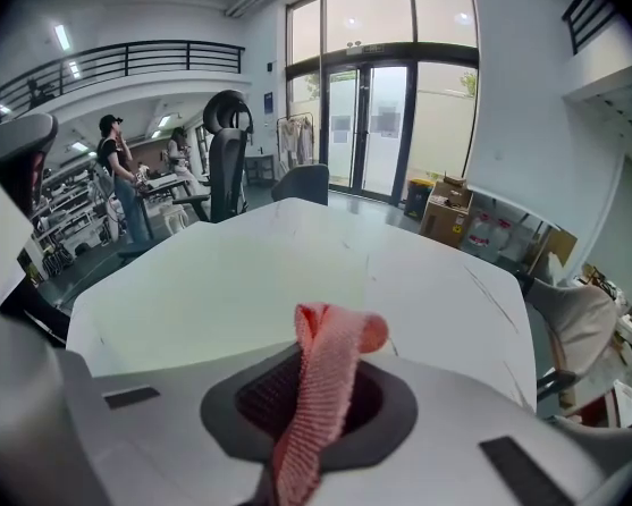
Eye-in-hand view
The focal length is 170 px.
<question>Taking depth into account, what's the distance between the mat seen at column 220, row 292 and the point at column 419, row 162? (in m) A rough figure will do. Number only.</question>
<answer>3.1</answer>
<question>Taking depth into account, what's the distance between the point at column 305, row 135 and the point at column 255, row 183? (in m) A rough figure will do. Number only.</question>
<answer>1.9</answer>
<question>Taking depth into account, what's the distance between the point at column 302, row 136 and the point at column 447, row 143? (in m) A rough figure will do. Number only.</question>
<answer>2.4</answer>
